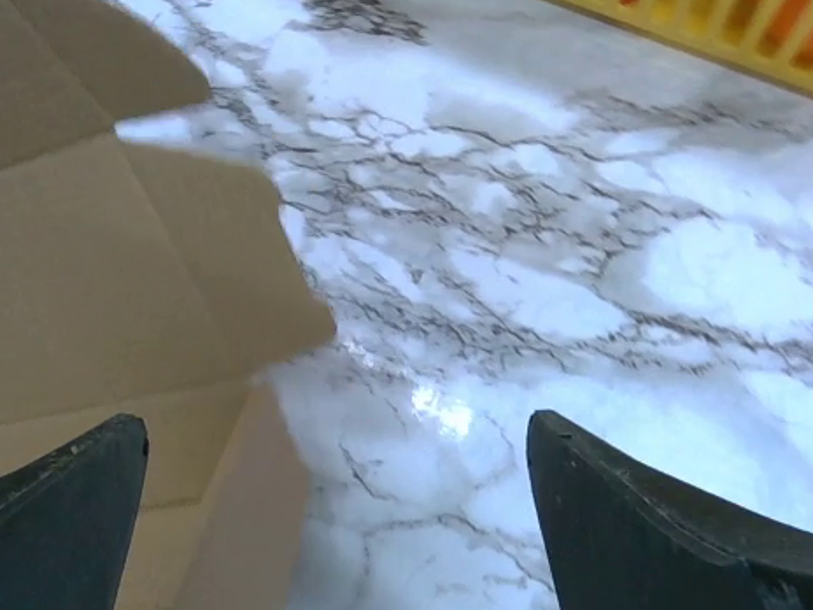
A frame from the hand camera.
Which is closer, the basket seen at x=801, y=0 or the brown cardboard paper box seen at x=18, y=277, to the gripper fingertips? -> brown cardboard paper box
